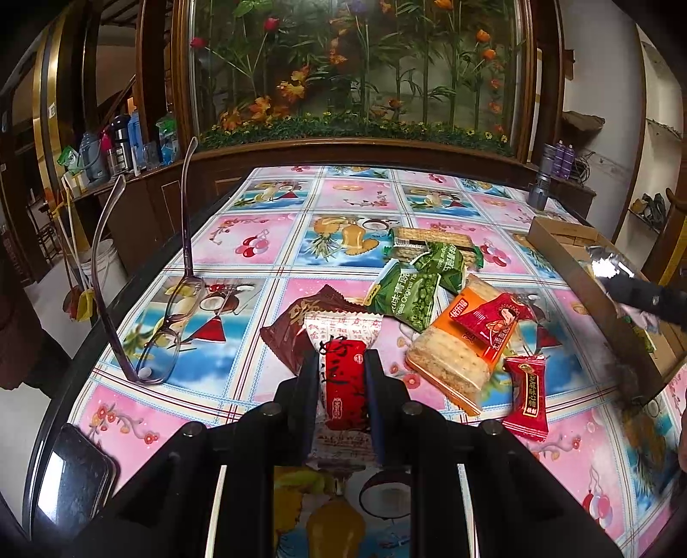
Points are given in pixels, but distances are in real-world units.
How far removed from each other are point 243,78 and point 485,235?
1292mm

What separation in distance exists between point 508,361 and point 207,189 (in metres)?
1.404

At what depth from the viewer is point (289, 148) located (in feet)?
3.525

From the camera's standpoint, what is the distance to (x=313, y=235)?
31.5 cm

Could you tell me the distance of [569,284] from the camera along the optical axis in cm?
24.0

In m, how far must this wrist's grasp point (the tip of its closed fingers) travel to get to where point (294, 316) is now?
0.053

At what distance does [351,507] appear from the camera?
0.334 feet

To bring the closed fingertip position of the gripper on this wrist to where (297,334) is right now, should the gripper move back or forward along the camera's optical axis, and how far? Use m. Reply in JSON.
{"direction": "forward", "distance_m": 0.033}

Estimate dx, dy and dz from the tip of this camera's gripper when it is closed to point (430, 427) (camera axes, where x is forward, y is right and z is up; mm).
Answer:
(-63, 26, -6)

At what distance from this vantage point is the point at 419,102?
103.6 cm

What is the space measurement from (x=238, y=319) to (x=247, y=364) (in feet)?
0.155

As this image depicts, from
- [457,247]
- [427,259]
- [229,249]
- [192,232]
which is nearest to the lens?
[427,259]

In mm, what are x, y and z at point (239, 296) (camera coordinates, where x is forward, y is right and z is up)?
(229, -93, -7)

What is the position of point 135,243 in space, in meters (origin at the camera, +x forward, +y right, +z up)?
(1.136, -1.166, 0.259)

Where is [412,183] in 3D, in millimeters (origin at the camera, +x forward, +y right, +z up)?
(477, 139, 207)

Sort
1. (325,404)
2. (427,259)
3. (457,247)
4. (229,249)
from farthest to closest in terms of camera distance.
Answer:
(229,249), (457,247), (427,259), (325,404)

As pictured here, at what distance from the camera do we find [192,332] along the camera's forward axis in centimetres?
19.4

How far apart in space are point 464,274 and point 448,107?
1295 mm

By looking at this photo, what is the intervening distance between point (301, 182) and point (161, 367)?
0.405 m

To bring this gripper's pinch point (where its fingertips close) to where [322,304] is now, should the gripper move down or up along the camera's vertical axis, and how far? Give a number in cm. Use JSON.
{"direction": "up", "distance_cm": 2.5}

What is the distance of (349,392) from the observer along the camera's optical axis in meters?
0.100

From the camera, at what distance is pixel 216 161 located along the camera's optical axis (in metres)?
1.070

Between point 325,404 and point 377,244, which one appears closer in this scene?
point 325,404

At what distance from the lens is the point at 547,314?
206 mm

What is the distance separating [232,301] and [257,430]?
0.177 meters

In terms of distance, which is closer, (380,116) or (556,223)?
(556,223)

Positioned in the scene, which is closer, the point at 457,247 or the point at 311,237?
the point at 457,247
